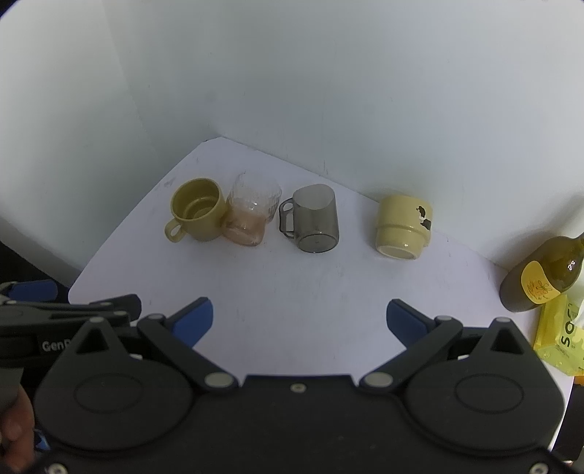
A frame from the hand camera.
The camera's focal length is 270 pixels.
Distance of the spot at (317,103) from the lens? 370 millimeters
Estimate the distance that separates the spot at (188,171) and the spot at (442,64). 535 millimeters
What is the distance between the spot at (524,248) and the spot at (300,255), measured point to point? 413 millimeters
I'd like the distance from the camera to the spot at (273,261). 451 millimeters
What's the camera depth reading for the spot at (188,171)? 564 millimeters
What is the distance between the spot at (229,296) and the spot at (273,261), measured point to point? 94 millimeters
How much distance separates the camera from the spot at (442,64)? 226 millimeters
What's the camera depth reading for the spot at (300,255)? 455 millimeters
